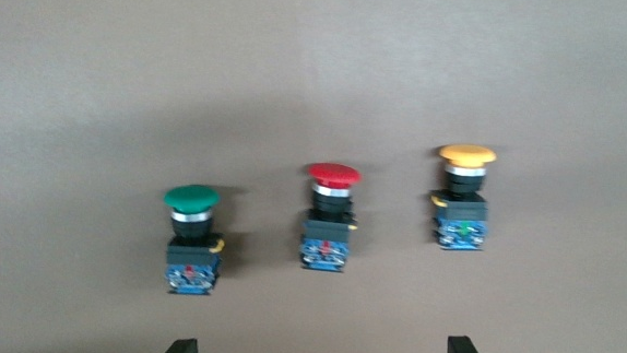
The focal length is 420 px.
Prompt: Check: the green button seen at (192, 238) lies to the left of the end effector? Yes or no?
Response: yes

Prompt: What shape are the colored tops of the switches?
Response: Round, like mushroom caps

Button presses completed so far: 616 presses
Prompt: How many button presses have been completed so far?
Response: So far, 616 presses have been completed.

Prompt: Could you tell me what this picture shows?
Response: Several push-button switches with colored caps are spread out on a plain grayish surface, with two dark gripper tips at the bottom edge.

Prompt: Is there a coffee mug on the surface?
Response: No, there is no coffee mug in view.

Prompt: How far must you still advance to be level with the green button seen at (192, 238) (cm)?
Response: 15.0 centimetres

